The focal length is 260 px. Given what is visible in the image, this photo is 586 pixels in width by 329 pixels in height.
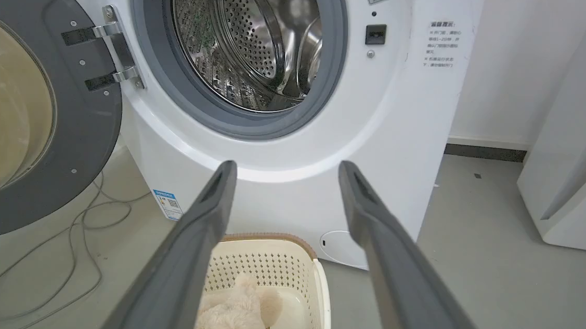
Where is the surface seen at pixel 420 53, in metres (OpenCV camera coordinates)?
(0.138, -0.120, 0.274)

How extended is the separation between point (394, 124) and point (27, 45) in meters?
0.514

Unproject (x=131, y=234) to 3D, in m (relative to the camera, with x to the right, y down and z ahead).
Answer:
(-0.456, 0.199, 0.708)

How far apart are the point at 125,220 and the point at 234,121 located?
0.559m

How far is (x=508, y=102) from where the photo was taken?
710mm

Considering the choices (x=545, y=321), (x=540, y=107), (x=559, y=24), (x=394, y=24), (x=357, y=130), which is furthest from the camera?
(x=540, y=107)

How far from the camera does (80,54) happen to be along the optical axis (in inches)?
14.37

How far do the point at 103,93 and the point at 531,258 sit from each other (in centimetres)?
90.8

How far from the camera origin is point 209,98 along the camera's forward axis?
0.505 meters

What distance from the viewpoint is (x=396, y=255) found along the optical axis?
0.073 metres

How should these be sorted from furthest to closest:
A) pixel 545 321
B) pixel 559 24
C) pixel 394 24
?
pixel 559 24 → pixel 545 321 → pixel 394 24

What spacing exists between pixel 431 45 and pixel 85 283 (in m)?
0.840

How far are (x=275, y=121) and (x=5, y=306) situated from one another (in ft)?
2.578

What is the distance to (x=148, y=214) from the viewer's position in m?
0.771

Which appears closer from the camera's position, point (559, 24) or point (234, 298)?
point (234, 298)

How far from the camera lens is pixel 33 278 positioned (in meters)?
0.611

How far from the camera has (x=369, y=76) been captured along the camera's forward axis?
1.063 ft

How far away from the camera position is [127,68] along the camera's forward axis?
0.427 meters

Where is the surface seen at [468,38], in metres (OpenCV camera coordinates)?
(0.176, -0.127, 0.254)

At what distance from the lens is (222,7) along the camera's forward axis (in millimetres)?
640

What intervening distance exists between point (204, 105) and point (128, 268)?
469 mm

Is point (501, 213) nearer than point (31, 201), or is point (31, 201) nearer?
point (31, 201)
